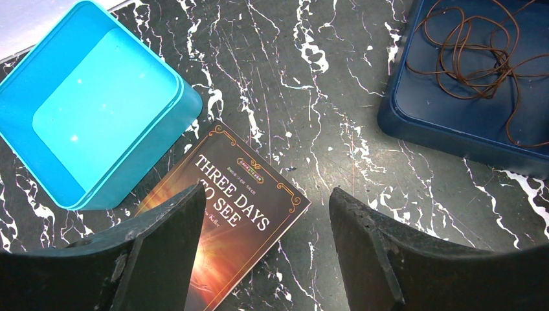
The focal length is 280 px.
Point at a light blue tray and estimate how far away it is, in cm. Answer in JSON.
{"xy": [100, 106], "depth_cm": 36.1}
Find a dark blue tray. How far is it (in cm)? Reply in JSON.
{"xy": [420, 126], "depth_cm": 24.8}
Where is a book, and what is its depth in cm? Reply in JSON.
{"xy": [256, 204], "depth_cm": 29.7}
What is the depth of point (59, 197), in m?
0.29
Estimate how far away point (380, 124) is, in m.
0.30
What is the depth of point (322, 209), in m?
0.30
